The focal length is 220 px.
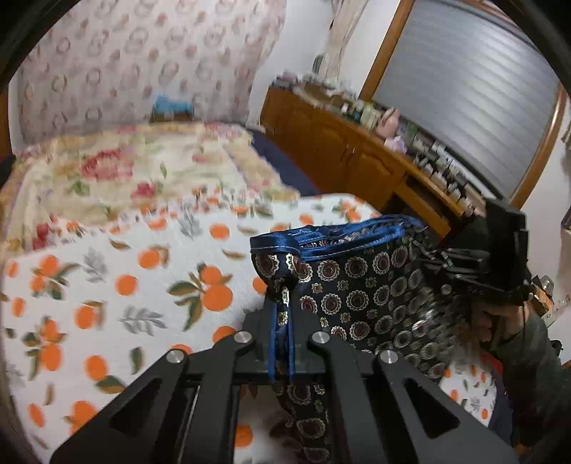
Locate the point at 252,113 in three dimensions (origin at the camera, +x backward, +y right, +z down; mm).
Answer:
(-1858, -303, -1188)

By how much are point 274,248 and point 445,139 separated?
1670 mm

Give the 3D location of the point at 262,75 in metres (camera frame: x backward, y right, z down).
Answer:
(-1.598, -0.193, -1.482)

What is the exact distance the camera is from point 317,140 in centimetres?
147.5

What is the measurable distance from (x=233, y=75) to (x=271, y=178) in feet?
4.346

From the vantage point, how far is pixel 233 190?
74.1 cm

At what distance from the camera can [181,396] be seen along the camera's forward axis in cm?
5.0

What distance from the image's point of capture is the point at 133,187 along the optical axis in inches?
23.26

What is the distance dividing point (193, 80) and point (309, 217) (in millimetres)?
1780

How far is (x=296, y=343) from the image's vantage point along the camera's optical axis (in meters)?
0.078

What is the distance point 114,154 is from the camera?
0.678m

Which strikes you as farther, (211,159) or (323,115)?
(323,115)

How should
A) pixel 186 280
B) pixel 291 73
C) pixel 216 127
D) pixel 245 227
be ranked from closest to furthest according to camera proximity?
pixel 186 280 < pixel 245 227 < pixel 216 127 < pixel 291 73

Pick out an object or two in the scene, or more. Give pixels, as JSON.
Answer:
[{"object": "blue waistband", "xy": [321, 242]}]

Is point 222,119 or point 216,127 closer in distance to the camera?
point 216,127

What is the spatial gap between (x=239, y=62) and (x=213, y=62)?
0.228m

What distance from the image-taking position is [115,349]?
4.26 inches

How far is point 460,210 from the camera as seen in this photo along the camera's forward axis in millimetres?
863
